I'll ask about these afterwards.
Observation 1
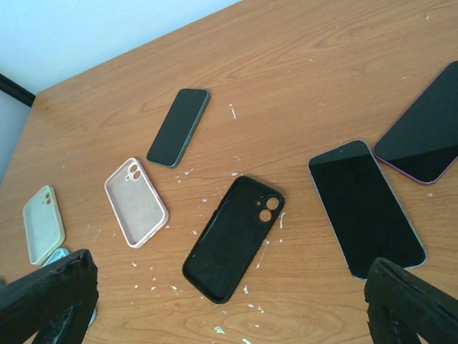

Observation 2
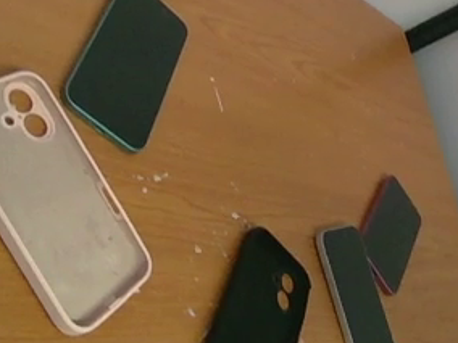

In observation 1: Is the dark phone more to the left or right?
right

